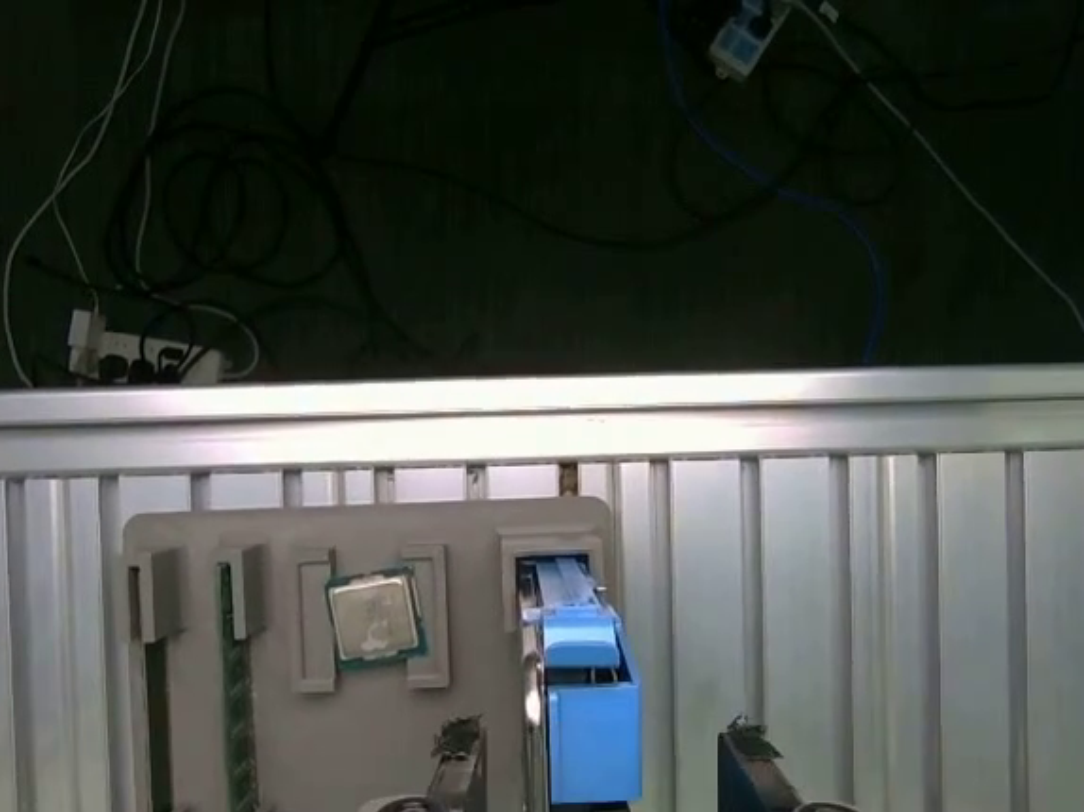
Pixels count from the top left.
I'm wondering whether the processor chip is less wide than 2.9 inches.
yes

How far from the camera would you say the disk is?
approximately 6.5 inches

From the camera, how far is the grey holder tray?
approximately 12.2 inches

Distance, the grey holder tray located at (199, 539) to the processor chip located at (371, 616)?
approximately 3.2 inches

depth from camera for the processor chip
approximately 11.9 inches

